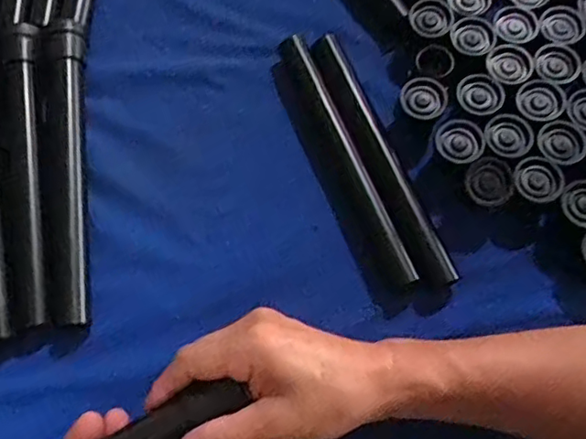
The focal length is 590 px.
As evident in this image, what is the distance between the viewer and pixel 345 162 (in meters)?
0.444

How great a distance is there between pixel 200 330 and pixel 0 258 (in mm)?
153

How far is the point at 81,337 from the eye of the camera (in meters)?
0.418

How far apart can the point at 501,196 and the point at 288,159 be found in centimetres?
15.9

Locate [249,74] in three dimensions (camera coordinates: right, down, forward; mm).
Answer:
(-35, -118, 481)

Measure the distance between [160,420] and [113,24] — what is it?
32.7cm

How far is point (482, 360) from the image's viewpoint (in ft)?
1.175

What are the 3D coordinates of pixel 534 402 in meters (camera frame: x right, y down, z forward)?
(0.150, 0.114, 0.367)

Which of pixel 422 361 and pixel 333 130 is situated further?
pixel 333 130

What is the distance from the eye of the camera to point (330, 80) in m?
0.462

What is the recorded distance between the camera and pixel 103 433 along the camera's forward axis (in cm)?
35.1

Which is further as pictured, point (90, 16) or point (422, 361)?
point (90, 16)

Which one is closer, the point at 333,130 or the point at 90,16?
the point at 333,130

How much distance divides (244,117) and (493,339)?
250mm

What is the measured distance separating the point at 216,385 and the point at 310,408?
0.057 metres

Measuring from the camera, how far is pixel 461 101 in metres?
0.436

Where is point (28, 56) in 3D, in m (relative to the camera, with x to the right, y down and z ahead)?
(-0.210, -0.130, 0.470)

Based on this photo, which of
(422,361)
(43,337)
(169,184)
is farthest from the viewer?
(169,184)

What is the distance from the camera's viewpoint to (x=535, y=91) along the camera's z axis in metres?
0.432

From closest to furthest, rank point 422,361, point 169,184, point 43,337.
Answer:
point 422,361 < point 43,337 < point 169,184

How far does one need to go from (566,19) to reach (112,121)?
354mm

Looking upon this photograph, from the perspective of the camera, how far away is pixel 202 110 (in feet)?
1.559

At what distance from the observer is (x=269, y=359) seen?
0.329 metres
